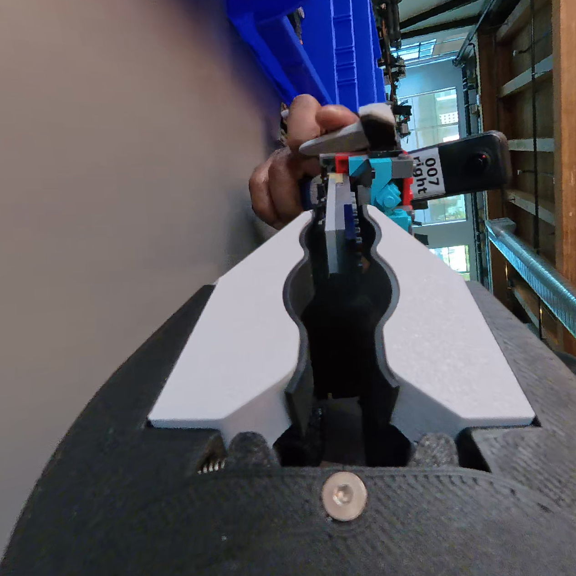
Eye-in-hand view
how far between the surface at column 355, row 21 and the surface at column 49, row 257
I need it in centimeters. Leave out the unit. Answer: 49.4
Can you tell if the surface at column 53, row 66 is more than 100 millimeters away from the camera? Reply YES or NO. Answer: YES
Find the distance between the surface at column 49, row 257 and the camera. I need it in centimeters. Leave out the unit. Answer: 16.0
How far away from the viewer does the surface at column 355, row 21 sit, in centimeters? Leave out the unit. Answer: 45.3
